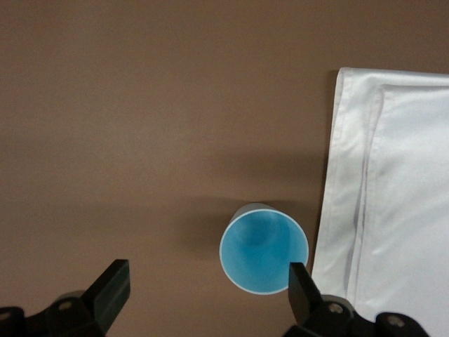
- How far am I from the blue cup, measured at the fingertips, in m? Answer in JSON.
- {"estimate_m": 0.159}
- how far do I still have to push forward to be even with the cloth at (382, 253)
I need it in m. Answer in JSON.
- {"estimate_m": 0.145}
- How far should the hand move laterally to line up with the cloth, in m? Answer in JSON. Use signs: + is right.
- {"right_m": 0.191}
